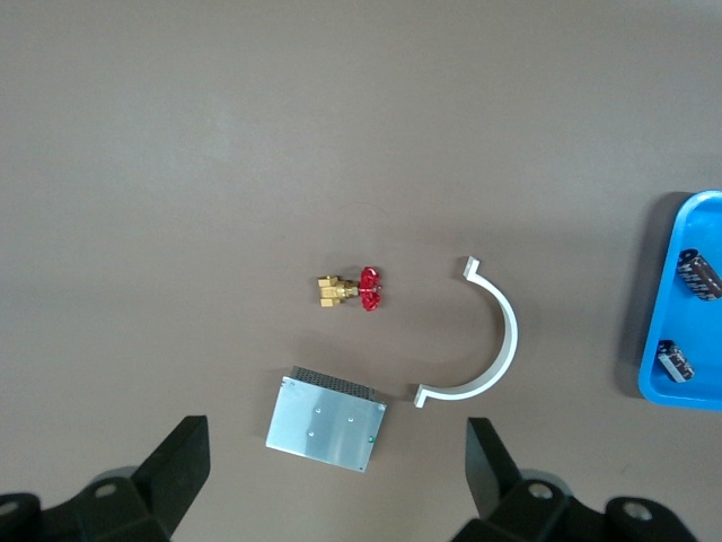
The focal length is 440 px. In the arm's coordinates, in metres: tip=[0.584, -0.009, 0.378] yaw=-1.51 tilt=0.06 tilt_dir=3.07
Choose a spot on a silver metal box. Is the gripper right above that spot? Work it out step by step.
Silver metal box: pixel (327, 417)
Going straight down, the gripper lands at: (358, 286)
Gap right in the image ≈ -0.041 m
Gap up in the image ≈ -0.164 m
Image right, in the arm's axes = (cos(yaw), sin(yaw)) = (cos(-1.51), sin(-1.51)) = (0.061, -0.998)
Image up, in the arm's axes = (-sin(yaw), cos(yaw)) = (0.998, 0.061)
Move = gap right · image right + gap up · image up = -0.041 · (0.061, -0.998) + (-0.164) · (0.998, 0.061) = (-0.166, 0.031) m
New position = tip + move = (0.584, -0.009) + (-0.166, 0.031) = (0.418, 0.022) m
Length of the move = √((-0.166)² + 0.031²) = 0.169 m
Lined up (within 0.02 m)? 0.169 ≥ 0.02, so no
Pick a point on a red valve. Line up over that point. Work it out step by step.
Red valve: pixel (369, 285)
Going straight down, the gripper lands at: (358, 286)
Gap right in the image ≈ 0.013 m
Gap up in the image ≈ 0.001 m
Image right, in the arm's axes = (cos(yaw), sin(yaw)) = (cos(-1.51), sin(-1.51)) = (0.061, -0.998)
Image up, in the arm's axes = (-sin(yaw), cos(yaw)) = (0.998, 0.061)
Move = gap right · image right + gap up · image up = 0.013 · (0.061, -0.998) + 0.001 · (0.998, 0.061) = (0.002, -0.013) m
New position = tip + move = (0.584, -0.009) + (0.002, -0.013) = (0.586, -0.022) m
Length of the move = √(0.002² + (-0.013)²) = 0.013 m
Already lined up (within 0.02 m)? 0.013 < 0.02, so yes
